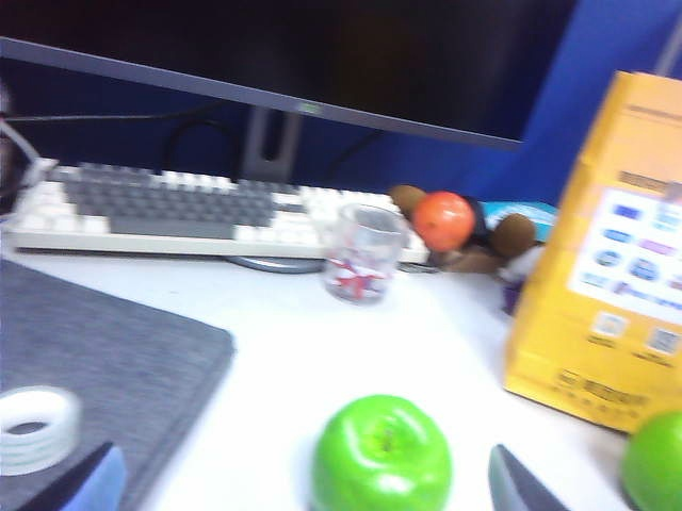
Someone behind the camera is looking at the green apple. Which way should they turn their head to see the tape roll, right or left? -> left
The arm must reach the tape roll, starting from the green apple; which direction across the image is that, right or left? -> left
